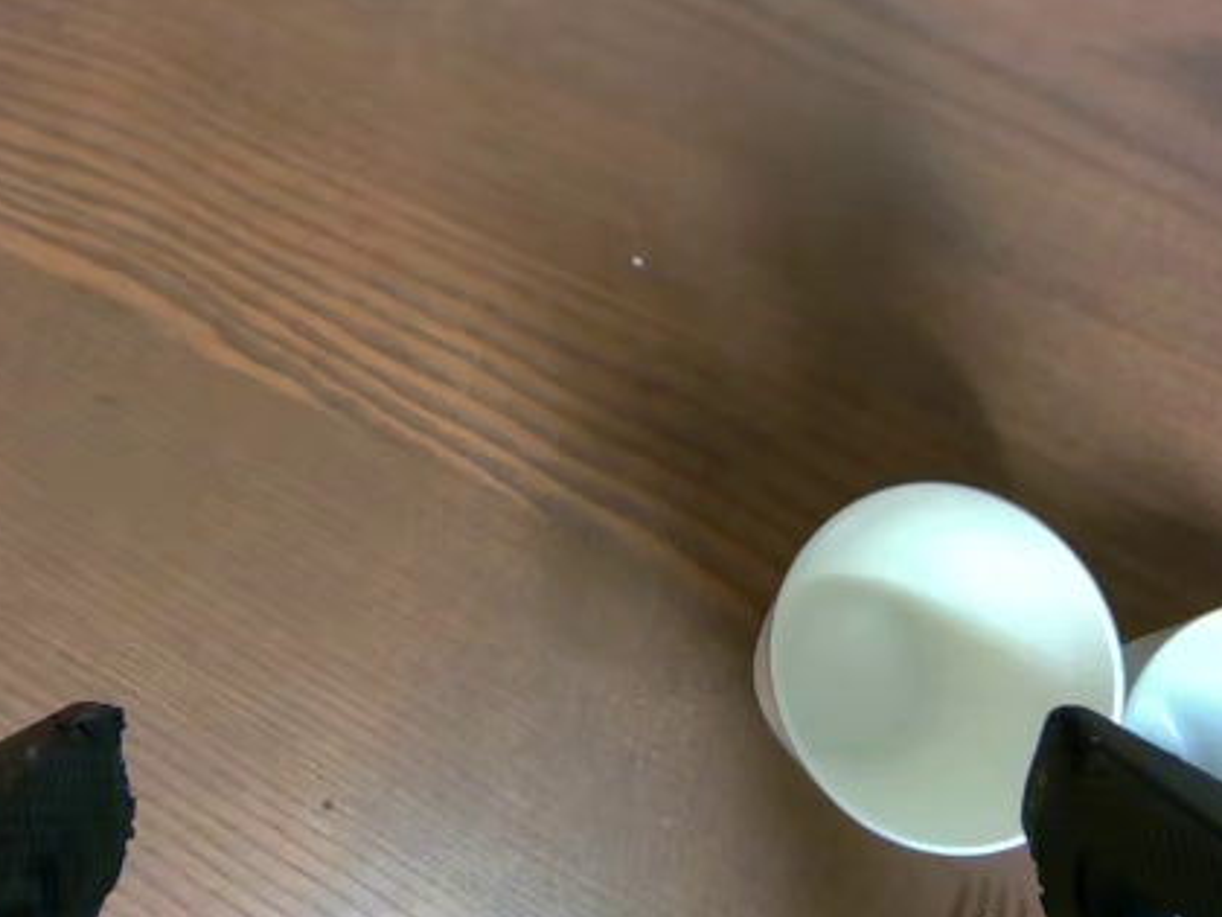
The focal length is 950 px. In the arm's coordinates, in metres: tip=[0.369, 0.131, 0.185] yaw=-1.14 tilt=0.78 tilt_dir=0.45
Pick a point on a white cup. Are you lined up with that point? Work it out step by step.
White cup: at (938, 636)
Where the gripper would land if lowered straight down: (566, 748)
Offset right in the image ≈ 0.111 m
Offset up in the image ≈ 0.033 m
Image right, in the arm's axes = (cos(yaw), sin(yaw)) = (cos(-1.14), sin(-1.14)) = (0.418, -0.909)
Image up, in the arm's axes = (-sin(yaw), cos(yaw)) = (0.909, 0.418)
Move = offset right × image right + offset up × image up = 0.111 × (0.418, -0.909) + 0.033 × (0.909, 0.418) = (0.076, -0.087) m
Target = tip + move = (0.369, 0.131) + (0.076, -0.087) = (0.445, 0.044) m
Distance to move = √(0.076² + (-0.087)²) = 0.116 m
Lined up (within 0.02 m)? 0.116 ≥ 0.02, so no
